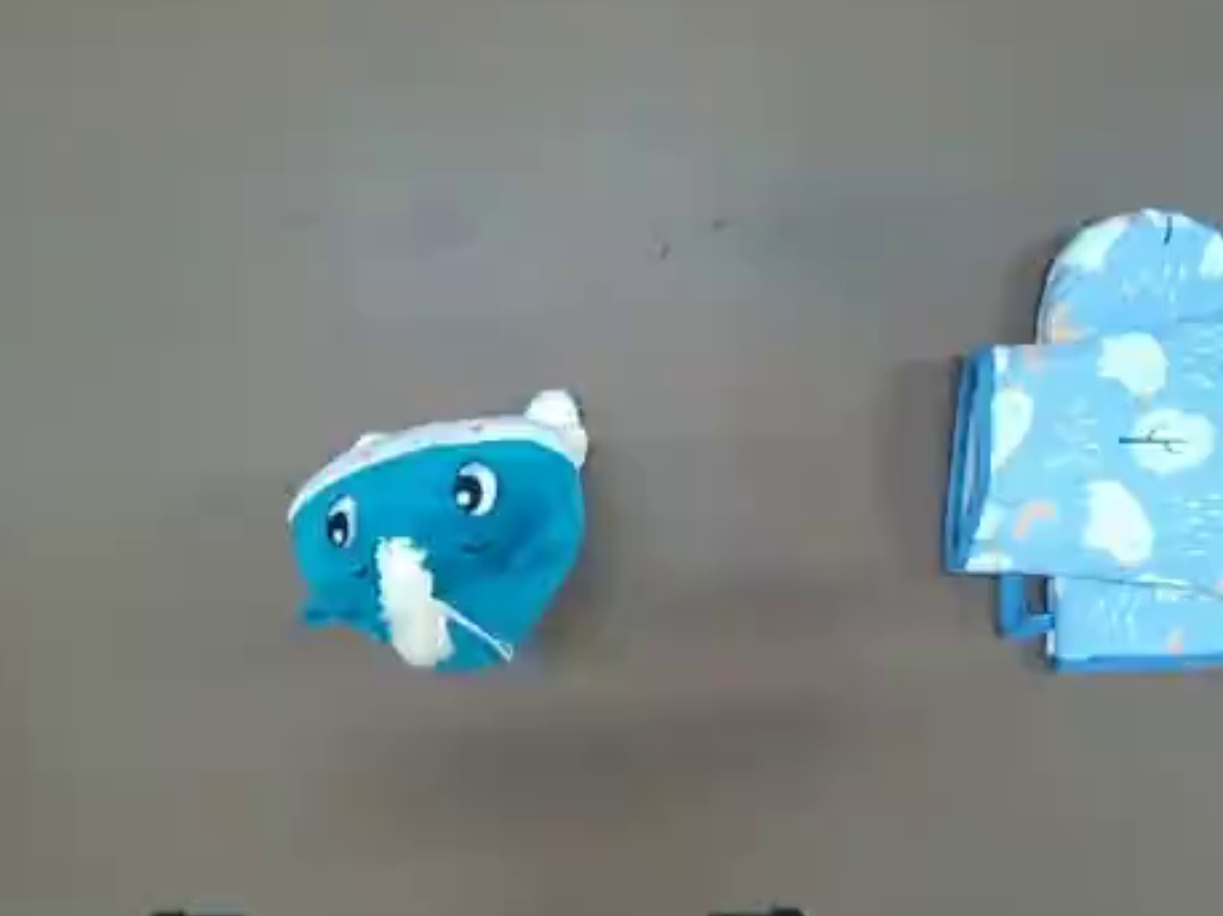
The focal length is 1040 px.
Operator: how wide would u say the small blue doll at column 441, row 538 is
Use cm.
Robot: 13 cm
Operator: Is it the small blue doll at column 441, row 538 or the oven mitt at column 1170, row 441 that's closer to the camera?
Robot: the small blue doll
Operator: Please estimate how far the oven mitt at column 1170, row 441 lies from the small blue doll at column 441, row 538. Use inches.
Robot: 16 in
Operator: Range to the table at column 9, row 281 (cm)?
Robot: 59 cm
